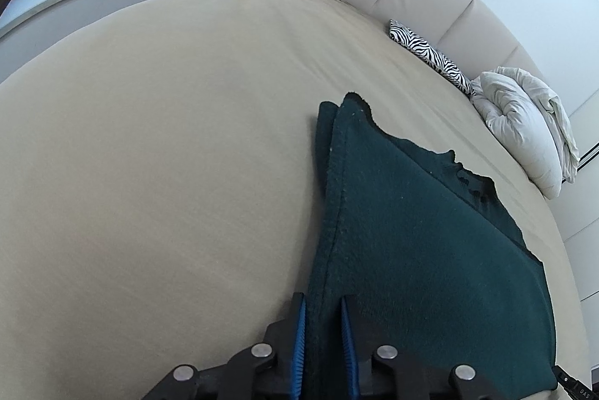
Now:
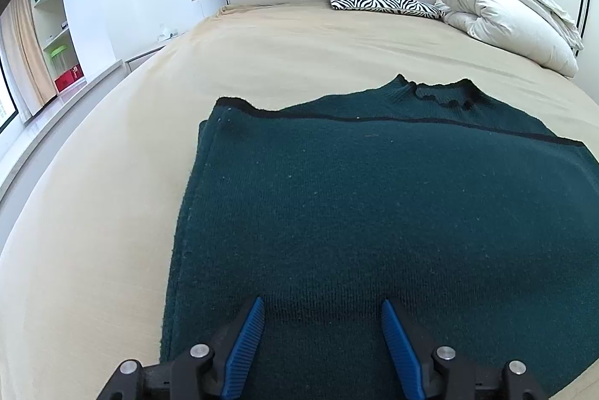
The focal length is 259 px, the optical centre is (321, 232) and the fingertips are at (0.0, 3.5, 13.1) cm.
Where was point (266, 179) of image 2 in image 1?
[387, 194]
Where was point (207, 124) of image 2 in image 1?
[341, 111]
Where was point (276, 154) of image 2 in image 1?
[388, 171]
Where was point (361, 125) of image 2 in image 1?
[435, 182]
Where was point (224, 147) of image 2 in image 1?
[355, 143]
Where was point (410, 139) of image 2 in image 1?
[459, 212]
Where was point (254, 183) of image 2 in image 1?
[380, 193]
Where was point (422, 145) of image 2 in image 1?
[465, 219]
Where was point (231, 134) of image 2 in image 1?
[359, 134]
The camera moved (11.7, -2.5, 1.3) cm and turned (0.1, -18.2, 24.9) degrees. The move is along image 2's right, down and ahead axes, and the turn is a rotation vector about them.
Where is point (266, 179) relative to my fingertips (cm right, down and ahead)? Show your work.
Same point in image 1: (387, 194)
Lens distortion: small
Corrected for the turn = (387, 194) rotated by (-0.1, 18.2, -24.9) degrees = (456, 143)
Parallax in x = 456 - 266 = 190 px
Pixels from centre = 456 - 321 = 135 px
Depth = (focal length · move right - pixels from centre · move ahead) / parallax = (259 · 11.7 - 135 · 1.3) / 190 = (3030.3 - 175.5) / 190 = 2854.8 / 190 = 15.0 cm
Right of the camera ≈ -3.3 cm
Down from the camera ≈ -3.2 cm
From the fingertips = (right, down, depth) - fingertips = (-3.3, -3.2, 15.0) - (0.0, 3.5, 13.1) = (-3.3, -6.7, 1.9) cm
If I closed now, would that point be between the fingertips? no
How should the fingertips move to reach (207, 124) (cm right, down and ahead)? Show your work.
Same point in image 1: (341, 111)
Lens distortion: too large to triangulate
Depth by eye ≈ 17.9 cm
Right of the camera ≈ -9.0 cm
Down from the camera ≈ -8.6 cm
From the fingertips = (right, down, depth) - fingertips = (-9.0, -8.6, 17.9) - (0.0, 3.5, 13.1) = (-9.0, -12.1, 4.8) cm
If I closed now, would that point be between the fingertips? no
